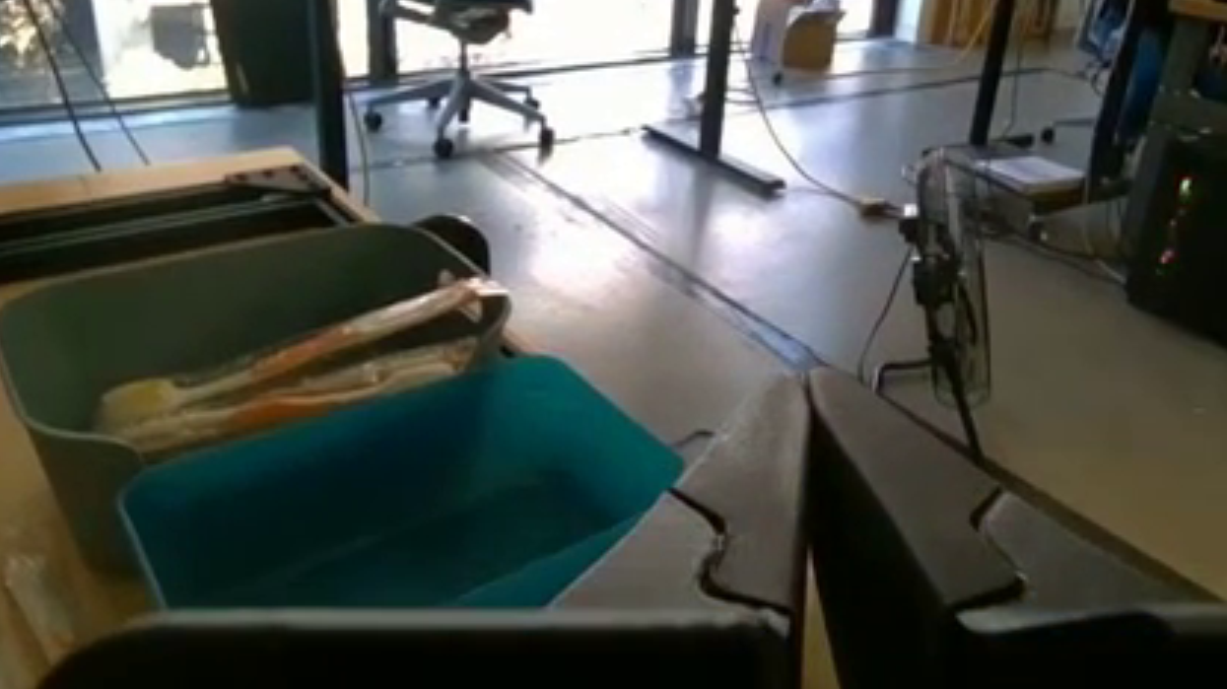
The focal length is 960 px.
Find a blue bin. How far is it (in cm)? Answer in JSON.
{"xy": [447, 495], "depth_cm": 43.9}
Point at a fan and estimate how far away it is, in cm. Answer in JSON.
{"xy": [938, 223], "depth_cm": 193.5}
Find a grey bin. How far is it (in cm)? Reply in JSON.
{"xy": [158, 317], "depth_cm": 46.8}
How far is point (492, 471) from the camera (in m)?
0.450
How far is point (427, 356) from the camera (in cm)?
45.0
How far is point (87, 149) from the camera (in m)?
2.893
